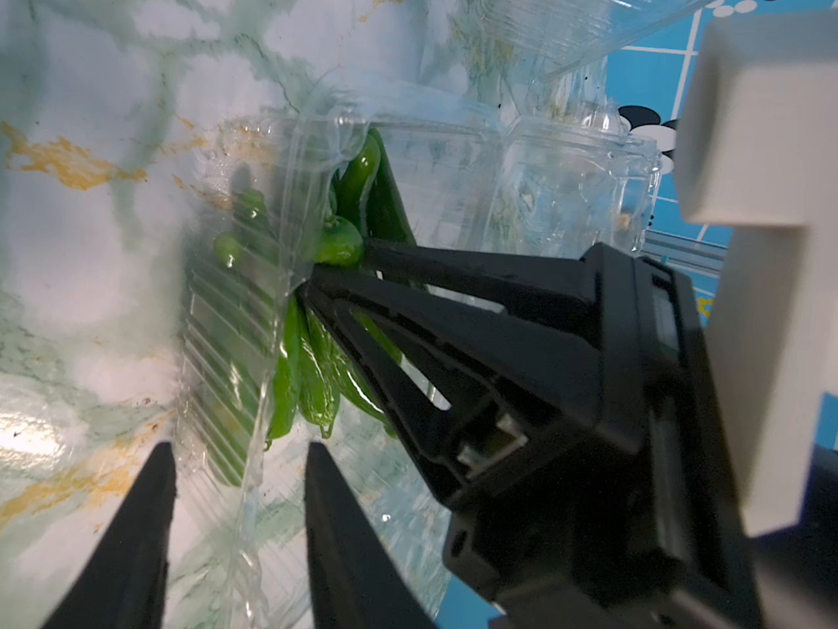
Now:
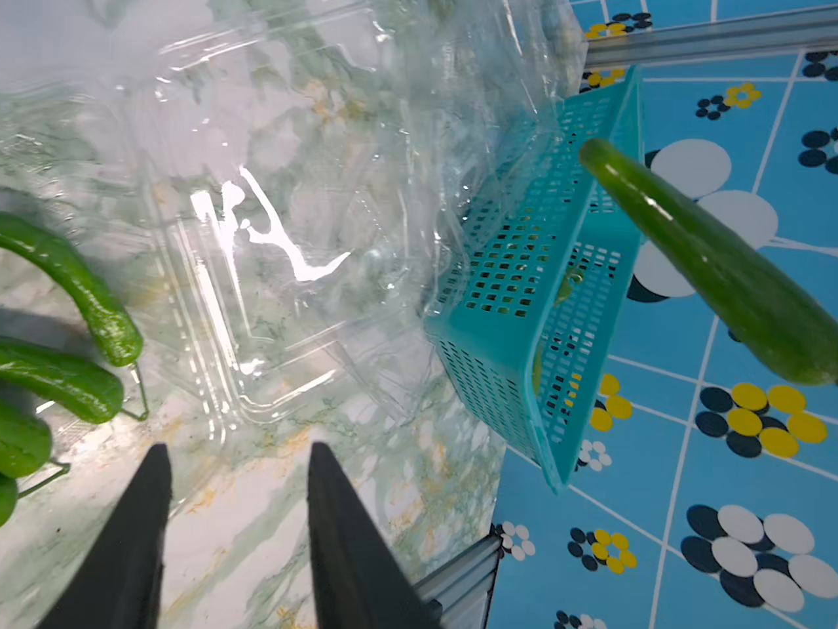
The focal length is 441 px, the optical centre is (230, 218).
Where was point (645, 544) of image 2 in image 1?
out of view
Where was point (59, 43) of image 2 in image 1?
[393, 91]
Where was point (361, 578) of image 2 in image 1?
on the gripper
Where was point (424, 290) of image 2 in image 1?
hidden
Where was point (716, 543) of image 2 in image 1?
out of view
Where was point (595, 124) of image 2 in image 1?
hidden
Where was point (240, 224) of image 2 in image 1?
hidden
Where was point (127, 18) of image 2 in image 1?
[426, 88]
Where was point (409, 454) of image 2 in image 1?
[415, 540]
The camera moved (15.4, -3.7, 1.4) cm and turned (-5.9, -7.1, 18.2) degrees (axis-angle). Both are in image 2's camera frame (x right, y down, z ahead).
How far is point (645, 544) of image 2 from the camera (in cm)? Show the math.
Match in image 1: out of view, so can't triangulate
Depth ≈ 56.1 cm
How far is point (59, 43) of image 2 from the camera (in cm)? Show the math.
Match in image 1: (393, 91)
Lens distortion: small, but non-square pixels can throw off triangulation
Depth ≈ 18.9 cm
